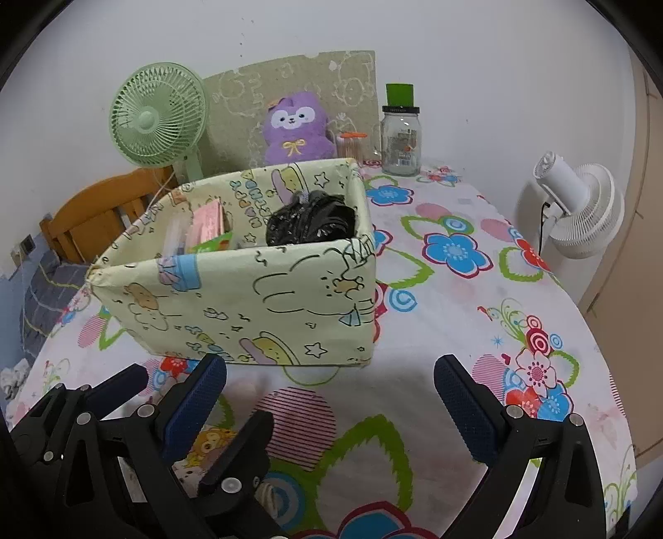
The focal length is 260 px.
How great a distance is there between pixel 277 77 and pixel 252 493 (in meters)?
0.669

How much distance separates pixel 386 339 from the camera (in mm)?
185

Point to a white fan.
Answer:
[576, 203]

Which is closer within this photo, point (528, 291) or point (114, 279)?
point (114, 279)

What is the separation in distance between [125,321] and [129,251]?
0.204ft

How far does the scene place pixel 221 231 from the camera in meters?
0.231

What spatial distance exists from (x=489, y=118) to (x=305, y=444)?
74.3 cm

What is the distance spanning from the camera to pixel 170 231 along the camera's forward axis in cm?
21.8

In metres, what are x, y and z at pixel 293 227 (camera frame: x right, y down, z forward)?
(-0.024, -0.038, 0.170)

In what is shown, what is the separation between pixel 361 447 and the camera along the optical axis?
12.7 cm

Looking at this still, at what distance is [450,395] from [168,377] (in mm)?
203

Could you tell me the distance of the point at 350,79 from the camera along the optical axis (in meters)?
0.441

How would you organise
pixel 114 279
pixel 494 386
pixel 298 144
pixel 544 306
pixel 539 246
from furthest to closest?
1. pixel 539 246
2. pixel 298 144
3. pixel 544 306
4. pixel 494 386
5. pixel 114 279

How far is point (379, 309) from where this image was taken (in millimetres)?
208

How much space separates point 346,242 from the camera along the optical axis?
0.106m

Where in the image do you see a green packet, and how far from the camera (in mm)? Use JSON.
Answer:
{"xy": [209, 243], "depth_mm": 193}

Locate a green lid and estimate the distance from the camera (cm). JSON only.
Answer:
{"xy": [400, 95], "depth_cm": 35.8}

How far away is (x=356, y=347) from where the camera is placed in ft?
0.493

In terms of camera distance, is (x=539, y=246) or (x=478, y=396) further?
(x=539, y=246)

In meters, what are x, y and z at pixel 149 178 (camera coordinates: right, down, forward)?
(-0.509, -0.299, 0.544)
